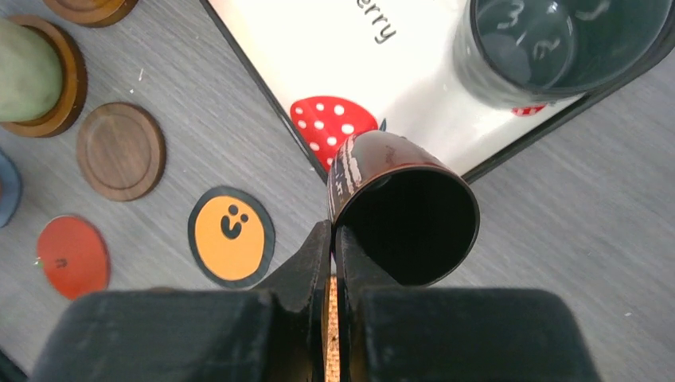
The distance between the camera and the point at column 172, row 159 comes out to 31 cm.
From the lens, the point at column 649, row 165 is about 24 cm away.
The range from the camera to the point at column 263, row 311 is 3 cm.
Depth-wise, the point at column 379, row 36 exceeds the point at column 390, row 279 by 18 cm.
